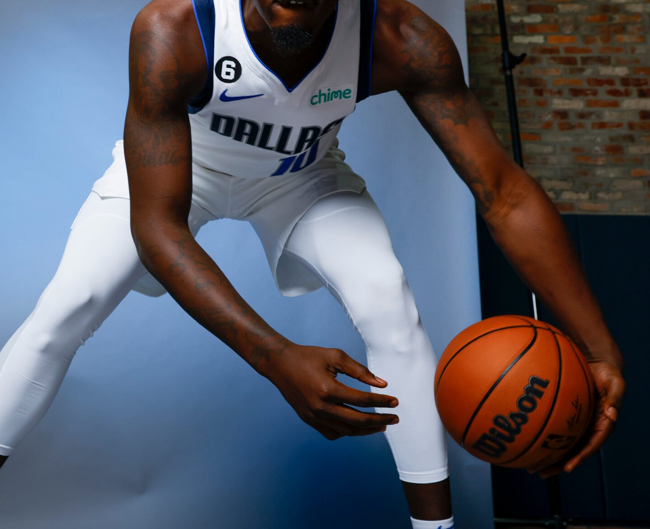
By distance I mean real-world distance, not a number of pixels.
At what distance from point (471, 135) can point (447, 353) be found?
46cm

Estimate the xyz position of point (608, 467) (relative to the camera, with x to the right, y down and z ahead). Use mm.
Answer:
(1298, 930, 3835)

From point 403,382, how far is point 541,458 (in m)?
0.33

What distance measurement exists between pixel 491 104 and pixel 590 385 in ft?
10.1

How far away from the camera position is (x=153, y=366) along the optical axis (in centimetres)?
296

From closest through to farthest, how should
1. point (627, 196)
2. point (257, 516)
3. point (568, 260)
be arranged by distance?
point (568, 260) < point (257, 516) < point (627, 196)

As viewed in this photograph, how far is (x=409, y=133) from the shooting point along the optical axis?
3209 mm

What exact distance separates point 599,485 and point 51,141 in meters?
2.86

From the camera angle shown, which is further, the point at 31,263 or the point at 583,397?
the point at 31,263

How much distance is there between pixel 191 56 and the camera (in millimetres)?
1502

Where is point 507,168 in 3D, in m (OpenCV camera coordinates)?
(0.36, -0.19, 1.65)

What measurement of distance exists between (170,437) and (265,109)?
65.4 inches

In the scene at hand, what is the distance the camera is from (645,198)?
13.9ft

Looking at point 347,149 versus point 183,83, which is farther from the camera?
point 347,149

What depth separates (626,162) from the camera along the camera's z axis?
4293 millimetres

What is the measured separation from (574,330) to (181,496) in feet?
5.75

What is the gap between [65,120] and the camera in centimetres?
319

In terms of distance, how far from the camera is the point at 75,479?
2.85 m

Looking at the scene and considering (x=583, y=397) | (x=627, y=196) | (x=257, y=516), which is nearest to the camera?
(x=583, y=397)

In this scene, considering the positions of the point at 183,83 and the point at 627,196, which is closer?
the point at 183,83

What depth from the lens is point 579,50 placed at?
4.44 m

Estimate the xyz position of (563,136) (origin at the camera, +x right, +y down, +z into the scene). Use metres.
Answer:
(1.24, -0.67, 4.31)

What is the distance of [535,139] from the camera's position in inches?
169
